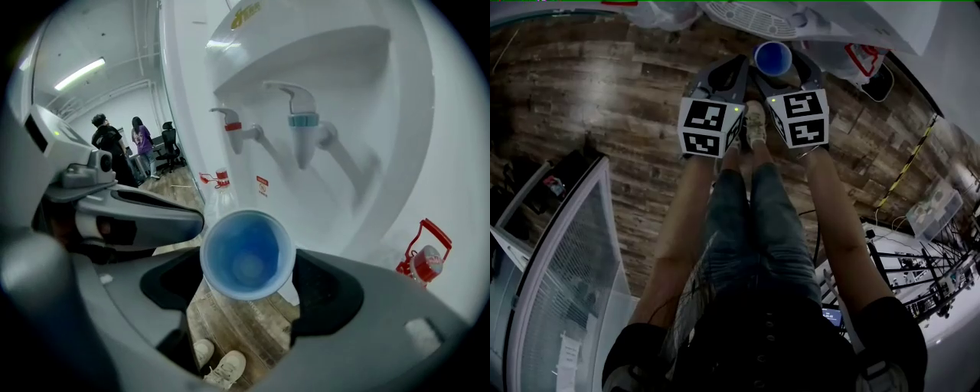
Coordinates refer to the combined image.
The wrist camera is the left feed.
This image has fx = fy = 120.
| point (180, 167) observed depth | 2.636 meters. |
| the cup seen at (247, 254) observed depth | 0.097 meters. |
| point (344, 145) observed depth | 0.088 meters. |
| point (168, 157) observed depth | 2.396 meters. |
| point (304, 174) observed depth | 0.143 meters. |
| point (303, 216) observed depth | 0.176 meters. |
